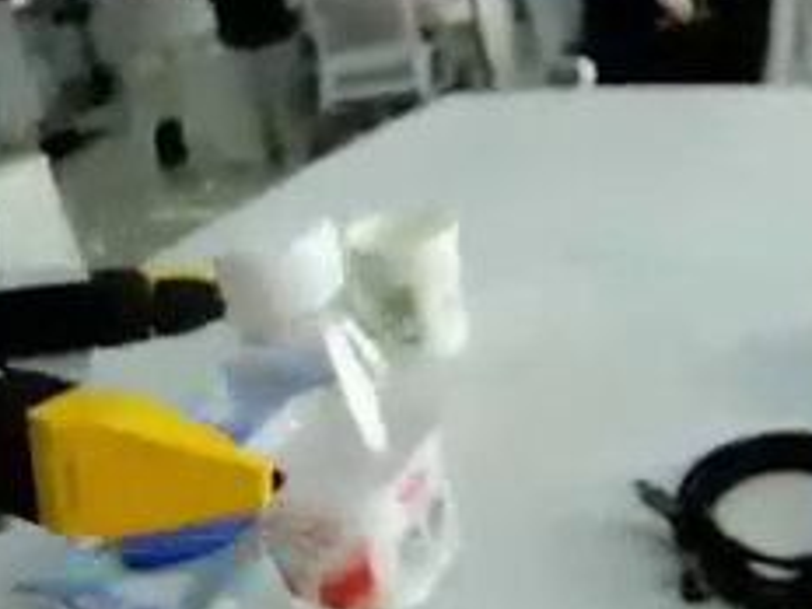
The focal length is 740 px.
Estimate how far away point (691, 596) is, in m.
0.249
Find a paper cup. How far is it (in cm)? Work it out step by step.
Pixel: (407, 260)
Edge pixels: (360, 291), (461, 280)
Size in the image = sqrt((461 - 360)^2 + (291 - 280)^2) = 102 px
Real size ≈ 6.0 cm
Depth = focal length * real size / size in the image = 740 * 6.0 / 102 = 43.5 cm
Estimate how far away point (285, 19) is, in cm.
324.7
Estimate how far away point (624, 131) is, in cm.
82.3
